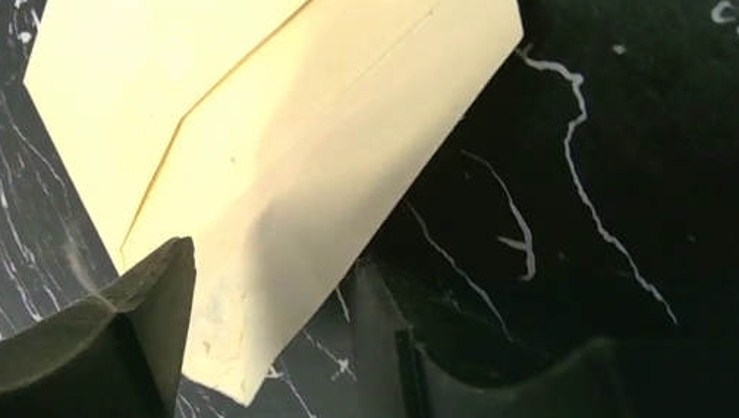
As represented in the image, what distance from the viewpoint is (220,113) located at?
0.564 ft

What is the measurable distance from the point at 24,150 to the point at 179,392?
15.1 cm

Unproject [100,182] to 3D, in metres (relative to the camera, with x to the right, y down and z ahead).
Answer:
(-0.110, -0.011, 0.249)

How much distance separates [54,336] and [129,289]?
2.1 cm

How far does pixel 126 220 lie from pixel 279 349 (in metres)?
0.092

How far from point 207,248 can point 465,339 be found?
5.04 inches

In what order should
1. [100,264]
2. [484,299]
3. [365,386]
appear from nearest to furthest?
[365,386] < [484,299] < [100,264]

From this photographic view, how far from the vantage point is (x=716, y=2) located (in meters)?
0.090

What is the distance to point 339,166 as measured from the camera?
0.144 meters

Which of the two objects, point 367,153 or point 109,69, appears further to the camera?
point 109,69

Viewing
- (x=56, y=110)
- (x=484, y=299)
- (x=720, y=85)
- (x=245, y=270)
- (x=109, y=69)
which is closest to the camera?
(x=720, y=85)

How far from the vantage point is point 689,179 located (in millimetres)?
100

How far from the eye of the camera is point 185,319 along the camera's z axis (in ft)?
0.444

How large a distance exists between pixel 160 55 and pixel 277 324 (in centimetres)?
8.8

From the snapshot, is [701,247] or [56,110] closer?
[701,247]

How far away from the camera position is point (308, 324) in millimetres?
183

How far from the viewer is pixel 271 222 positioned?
169 mm

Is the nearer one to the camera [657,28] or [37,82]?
[657,28]

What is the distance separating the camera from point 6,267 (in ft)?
1.343

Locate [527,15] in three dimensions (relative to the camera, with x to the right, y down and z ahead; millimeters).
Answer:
(26, -32, 108)

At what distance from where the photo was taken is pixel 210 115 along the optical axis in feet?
0.575

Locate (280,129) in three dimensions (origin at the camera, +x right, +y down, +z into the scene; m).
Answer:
(-0.022, -0.020, 0.155)

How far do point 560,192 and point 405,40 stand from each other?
4.0cm
